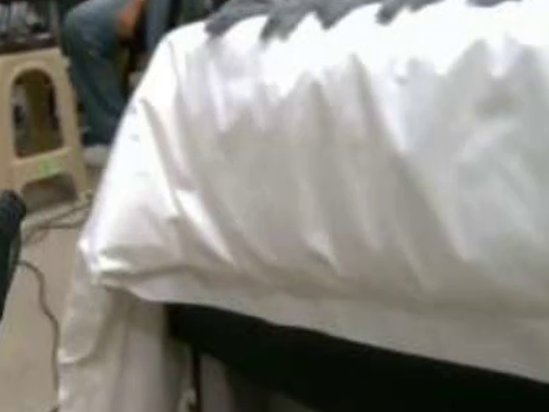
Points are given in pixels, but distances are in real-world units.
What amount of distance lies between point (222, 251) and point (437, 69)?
29.1 cm

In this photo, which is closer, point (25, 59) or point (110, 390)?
point (110, 390)

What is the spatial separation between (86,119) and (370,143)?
207.2 centimetres

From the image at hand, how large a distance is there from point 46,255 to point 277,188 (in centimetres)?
127.2

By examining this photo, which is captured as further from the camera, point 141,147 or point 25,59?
point 25,59

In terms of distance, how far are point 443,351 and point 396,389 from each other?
0.12 metres

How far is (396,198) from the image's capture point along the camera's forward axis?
21.41 inches

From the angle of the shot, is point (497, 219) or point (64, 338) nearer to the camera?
point (497, 219)

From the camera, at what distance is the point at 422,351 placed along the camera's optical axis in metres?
0.56

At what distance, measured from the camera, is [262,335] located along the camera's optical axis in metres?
0.75

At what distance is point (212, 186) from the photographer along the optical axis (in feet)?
2.34

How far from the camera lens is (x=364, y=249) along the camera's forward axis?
572mm

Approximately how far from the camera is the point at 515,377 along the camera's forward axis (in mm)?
554

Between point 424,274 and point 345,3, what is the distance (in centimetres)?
22.2

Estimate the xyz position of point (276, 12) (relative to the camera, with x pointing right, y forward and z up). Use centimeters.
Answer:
(0.2, 67.7, 15.1)

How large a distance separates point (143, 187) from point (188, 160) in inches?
2.61

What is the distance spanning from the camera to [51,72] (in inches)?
79.55

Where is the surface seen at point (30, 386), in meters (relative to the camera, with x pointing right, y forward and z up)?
(-0.461, 1.178, -0.257)

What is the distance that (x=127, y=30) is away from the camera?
2303 millimetres

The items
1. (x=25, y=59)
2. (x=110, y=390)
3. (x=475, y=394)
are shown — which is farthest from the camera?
(x=25, y=59)

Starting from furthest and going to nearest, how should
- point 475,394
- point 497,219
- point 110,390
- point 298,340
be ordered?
point 110,390
point 298,340
point 475,394
point 497,219

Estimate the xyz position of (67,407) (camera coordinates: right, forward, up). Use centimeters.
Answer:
(-27.6, 83.3, -20.3)

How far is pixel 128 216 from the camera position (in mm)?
753
